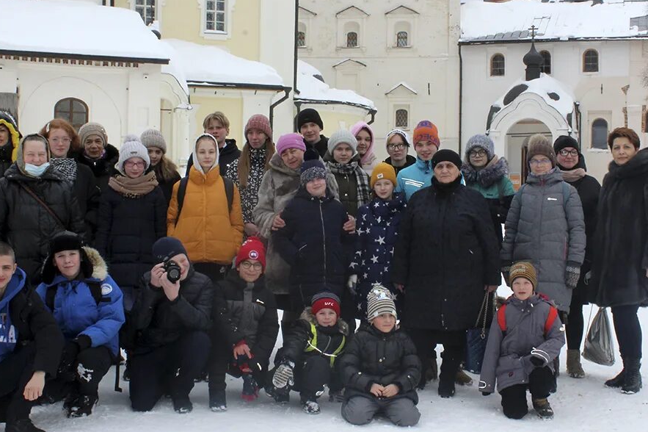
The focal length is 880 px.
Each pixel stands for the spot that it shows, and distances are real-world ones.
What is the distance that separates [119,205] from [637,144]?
12.7ft

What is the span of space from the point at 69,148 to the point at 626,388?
4.41 metres

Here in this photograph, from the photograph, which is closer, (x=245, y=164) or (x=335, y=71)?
(x=245, y=164)

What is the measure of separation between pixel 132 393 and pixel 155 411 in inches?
7.4

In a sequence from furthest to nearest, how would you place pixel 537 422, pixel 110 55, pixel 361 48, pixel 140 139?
pixel 361 48, pixel 110 55, pixel 140 139, pixel 537 422

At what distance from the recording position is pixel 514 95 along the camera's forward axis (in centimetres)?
3640

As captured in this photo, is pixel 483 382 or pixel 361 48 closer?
pixel 483 382

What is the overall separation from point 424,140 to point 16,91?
12867 millimetres

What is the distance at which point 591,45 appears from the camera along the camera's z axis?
128ft

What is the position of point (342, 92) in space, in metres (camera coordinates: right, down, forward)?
(0.63, -4.24, 30.17)

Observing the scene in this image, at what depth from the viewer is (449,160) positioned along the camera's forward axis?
626 cm

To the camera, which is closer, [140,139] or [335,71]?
[140,139]

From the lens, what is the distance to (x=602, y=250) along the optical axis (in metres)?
6.60

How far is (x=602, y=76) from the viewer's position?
39.0 meters

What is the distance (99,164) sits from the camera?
666cm

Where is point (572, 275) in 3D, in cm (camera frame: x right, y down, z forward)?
(179, 43, 632)

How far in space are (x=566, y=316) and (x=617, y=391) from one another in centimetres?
65

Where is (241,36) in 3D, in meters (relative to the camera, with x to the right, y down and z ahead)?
(-2.30, -5.02, 24.63)

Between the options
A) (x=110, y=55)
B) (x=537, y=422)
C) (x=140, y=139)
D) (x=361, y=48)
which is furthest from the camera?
(x=361, y=48)

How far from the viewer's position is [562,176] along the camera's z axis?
21.7 feet

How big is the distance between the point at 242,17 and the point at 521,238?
19.3 m

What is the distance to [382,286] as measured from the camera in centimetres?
623

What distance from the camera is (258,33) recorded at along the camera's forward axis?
24.7 metres
